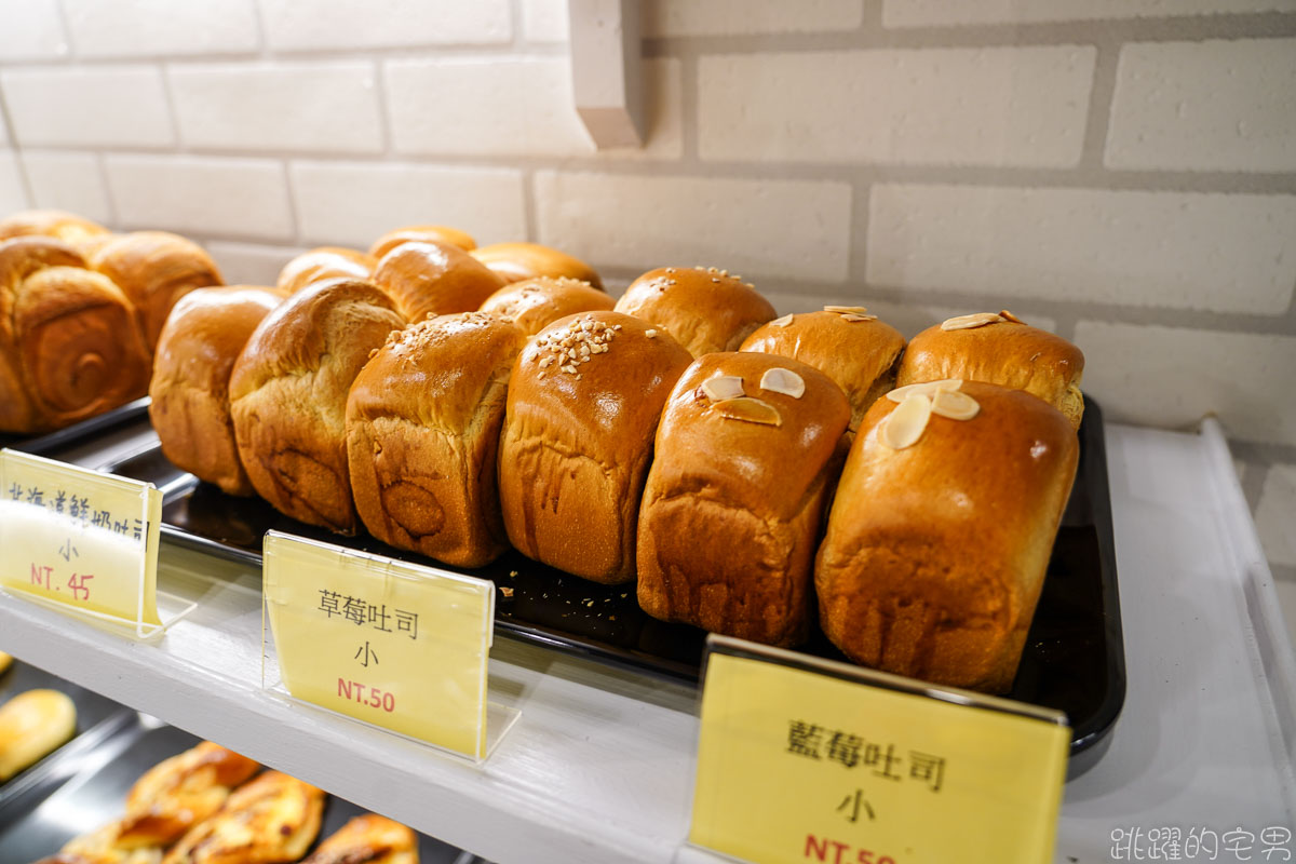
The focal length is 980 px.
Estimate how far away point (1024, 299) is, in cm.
65.2
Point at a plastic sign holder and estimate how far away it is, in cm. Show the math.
Position in the image: (381, 643)
Edge pixels: (265, 578), (516, 718)
Apparent span = √((516 - 265)² + (718 - 578)²) = 287 px
Actual span ≈ 11.8 cm
Distance from the camera = focal length · actual span / apparent span = 980 · 11.8 / 287 = 40.3 cm
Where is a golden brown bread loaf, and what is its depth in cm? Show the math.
Position in the image: (945, 531)
Edge pixels: (895, 671), (997, 387)
Apparent span = √((997 - 895)² + (671 - 387)²) = 302 px
Actual span ≈ 11.9 cm
Distance from the camera = focal length · actual span / apparent span = 980 · 11.9 / 302 = 38.6 cm
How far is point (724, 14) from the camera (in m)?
0.654
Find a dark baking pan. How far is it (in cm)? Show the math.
Position in the image: (670, 649)
Edge pixels: (164, 532), (1114, 625)
Apparent span = √((1114 - 164)² + (625 - 532)²) = 955 px
Actual span ≈ 45.1 cm
Distance from the camera = focal length · actual span / apparent span = 980 · 45.1 / 955 = 46.3 cm
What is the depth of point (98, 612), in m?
0.475
